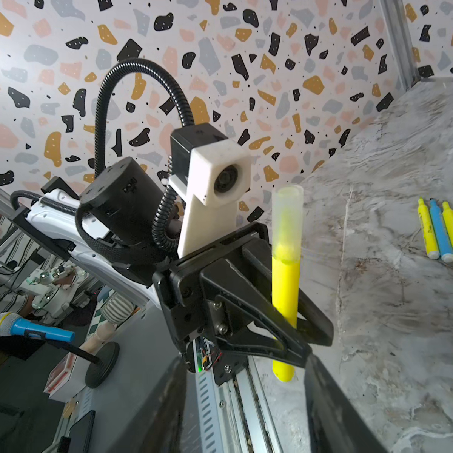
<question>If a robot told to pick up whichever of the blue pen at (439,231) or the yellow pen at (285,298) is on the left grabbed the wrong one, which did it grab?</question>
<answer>the blue pen</answer>
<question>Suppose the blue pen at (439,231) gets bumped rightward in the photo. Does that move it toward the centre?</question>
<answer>no</answer>
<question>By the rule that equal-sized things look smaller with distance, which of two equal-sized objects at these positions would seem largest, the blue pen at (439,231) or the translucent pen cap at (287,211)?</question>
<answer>the translucent pen cap</answer>
